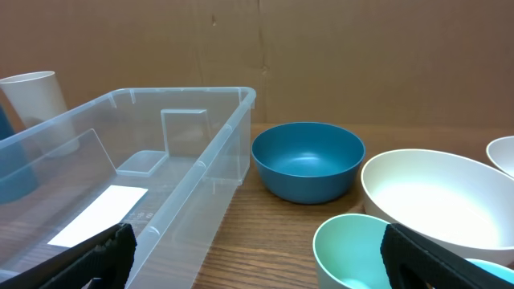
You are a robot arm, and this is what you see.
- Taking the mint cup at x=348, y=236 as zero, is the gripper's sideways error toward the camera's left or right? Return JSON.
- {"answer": "left"}
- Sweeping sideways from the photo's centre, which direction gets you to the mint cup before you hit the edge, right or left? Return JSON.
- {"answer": "right"}
